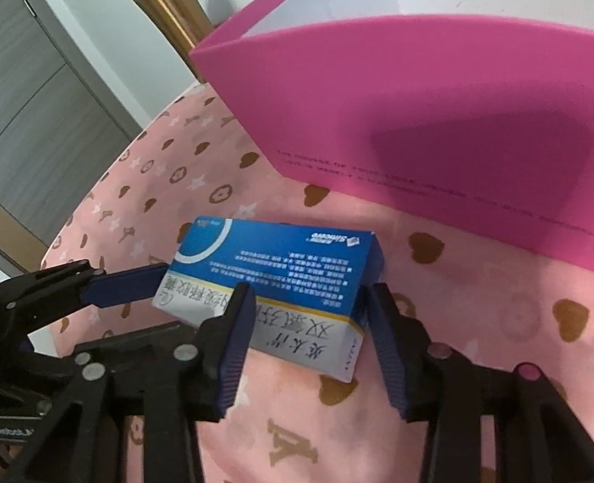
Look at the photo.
Q1. From where the camera is, is the blue box seen at 281,281 the more distant one compared to the spot at 77,66?
A1. No.

Q2. How far does the camera sit from the spot at 200,435? Roughly is fine.
A2. 134 millimetres from the camera.

Q3. Does the spot at 424,309 lie beyond 310 millimetres of the camera?
A3. No.

Q4. Let me know the depth of the spot at 72,15. Roughly is fine.
A4. The depth is 780 millimetres.

Q5. Could you work out the distance between the blue box seen at 281,281 and the spot at 72,15? Roughly is fine.
A5. ~1441 millimetres

Q6. The spot at 577,203 — depth? Roughly is fine.
A6. I'd estimate 75 millimetres.

